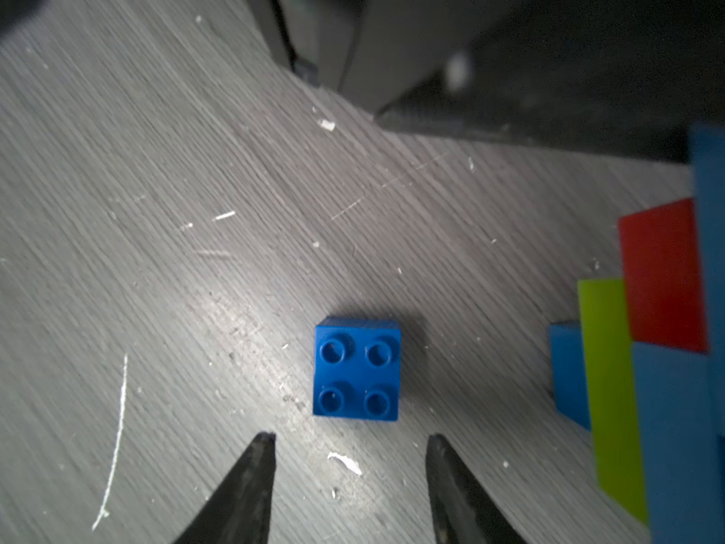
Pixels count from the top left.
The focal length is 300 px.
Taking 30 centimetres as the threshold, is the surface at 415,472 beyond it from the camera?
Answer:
no
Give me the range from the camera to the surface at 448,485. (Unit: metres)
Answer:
~0.074 metres
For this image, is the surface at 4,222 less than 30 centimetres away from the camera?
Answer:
yes
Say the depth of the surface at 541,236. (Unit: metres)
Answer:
~0.119 metres
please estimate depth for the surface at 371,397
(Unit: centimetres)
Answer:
~10.6 centimetres
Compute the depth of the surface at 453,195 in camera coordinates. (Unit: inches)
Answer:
~4.8 inches
